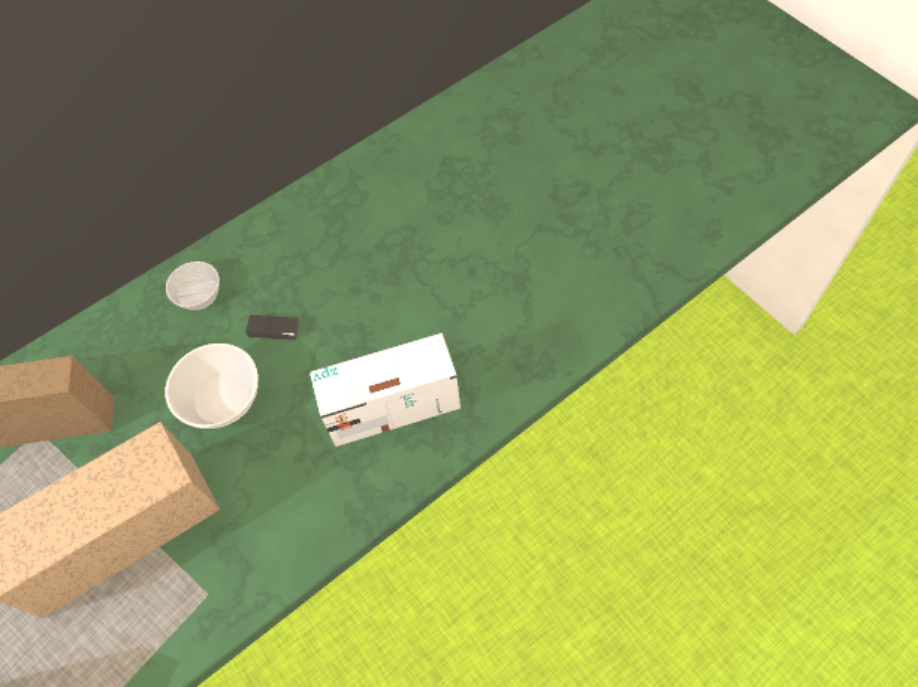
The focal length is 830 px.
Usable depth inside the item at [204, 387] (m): 0.040
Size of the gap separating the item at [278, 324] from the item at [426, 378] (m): 0.106
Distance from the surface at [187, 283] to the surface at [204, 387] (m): 0.167
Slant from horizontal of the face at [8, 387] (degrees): 0
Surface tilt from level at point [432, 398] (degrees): 90
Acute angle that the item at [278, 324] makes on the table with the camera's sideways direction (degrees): 5
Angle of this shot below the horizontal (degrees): 62
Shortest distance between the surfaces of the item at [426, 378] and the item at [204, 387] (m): 0.075
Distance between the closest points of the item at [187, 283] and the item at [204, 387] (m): 0.081
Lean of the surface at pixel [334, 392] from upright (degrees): 90
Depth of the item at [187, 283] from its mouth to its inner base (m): 0.020
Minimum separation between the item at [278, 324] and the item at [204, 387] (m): 0.044
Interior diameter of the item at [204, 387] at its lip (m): 0.107
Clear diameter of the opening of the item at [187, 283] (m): 0.068
